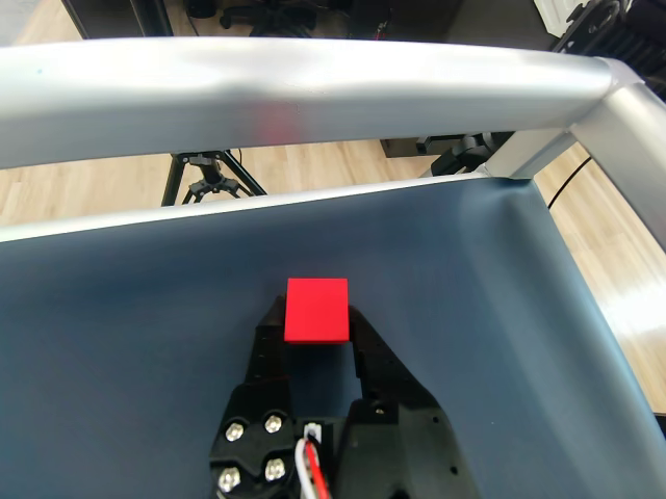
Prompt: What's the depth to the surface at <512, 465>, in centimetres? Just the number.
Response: 14

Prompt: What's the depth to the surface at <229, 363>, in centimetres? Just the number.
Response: 14

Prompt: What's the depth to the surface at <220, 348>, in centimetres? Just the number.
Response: 15

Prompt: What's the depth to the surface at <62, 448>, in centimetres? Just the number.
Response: 12

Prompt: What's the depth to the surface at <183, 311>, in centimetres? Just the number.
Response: 15

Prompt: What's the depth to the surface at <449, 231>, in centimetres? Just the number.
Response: 19

